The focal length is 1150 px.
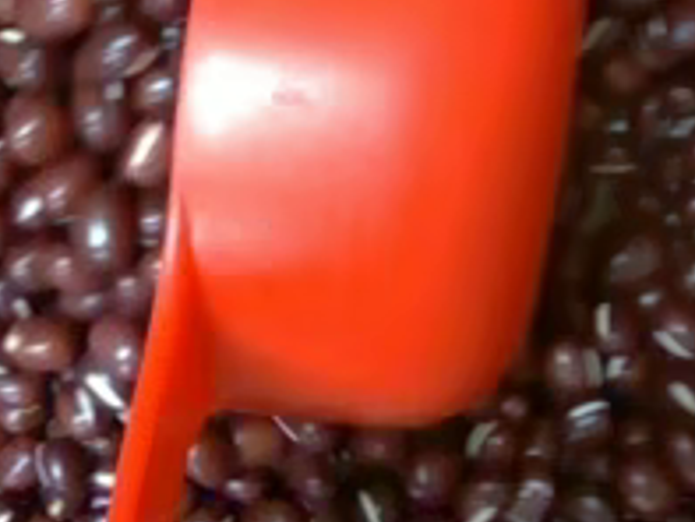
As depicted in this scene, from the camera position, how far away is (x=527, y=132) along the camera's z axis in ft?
0.317

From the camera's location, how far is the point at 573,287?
126 mm

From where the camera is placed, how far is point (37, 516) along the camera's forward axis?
0.426 feet

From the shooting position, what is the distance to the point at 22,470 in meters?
0.127

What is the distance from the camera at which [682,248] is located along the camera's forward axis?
0.123m

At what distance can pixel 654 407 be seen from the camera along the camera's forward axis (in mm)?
125

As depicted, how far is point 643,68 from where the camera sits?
0.401 feet

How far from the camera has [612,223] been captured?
0.125m
